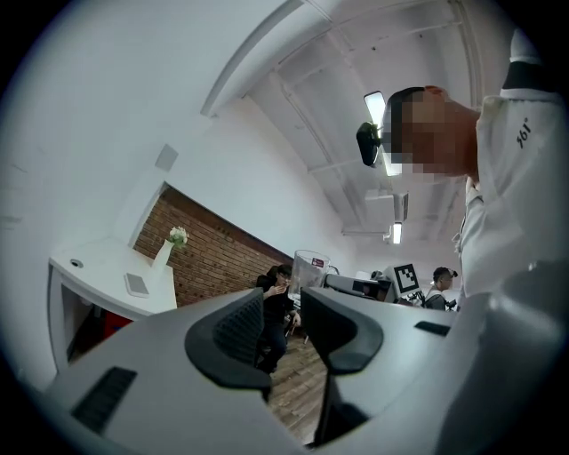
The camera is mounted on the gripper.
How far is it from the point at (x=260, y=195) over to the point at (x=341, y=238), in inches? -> 111.6 inches
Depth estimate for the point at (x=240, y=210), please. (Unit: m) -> 1.519 meters
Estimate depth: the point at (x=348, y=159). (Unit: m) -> 2.124 meters
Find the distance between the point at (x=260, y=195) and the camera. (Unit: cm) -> 171.1 centimeters
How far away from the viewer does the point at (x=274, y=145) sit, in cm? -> 184.3 centimeters
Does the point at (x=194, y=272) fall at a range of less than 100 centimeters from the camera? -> no
